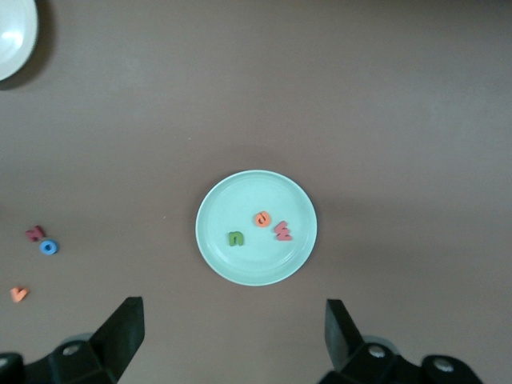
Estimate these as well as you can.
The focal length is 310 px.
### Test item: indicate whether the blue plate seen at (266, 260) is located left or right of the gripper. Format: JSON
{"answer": "right"}

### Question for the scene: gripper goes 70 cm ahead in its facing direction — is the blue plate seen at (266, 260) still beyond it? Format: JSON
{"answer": false}

